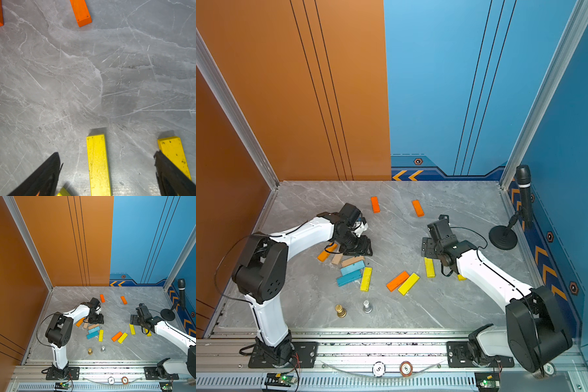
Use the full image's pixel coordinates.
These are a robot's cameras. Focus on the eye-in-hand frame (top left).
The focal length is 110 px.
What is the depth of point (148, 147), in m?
0.178
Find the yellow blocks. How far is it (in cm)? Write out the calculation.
Position in the image: (97, 161)
Opposite edges: (88, 163), (108, 161)
Size in pixels = √((108 - 88)² + (163 - 161)²) = 20 px
True size ≈ 3.0 cm
Depth = focal length · true size / size in pixels = 110 · 3.0 / 20 = 16.5 cm
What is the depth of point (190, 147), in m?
0.174
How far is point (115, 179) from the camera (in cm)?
17.5
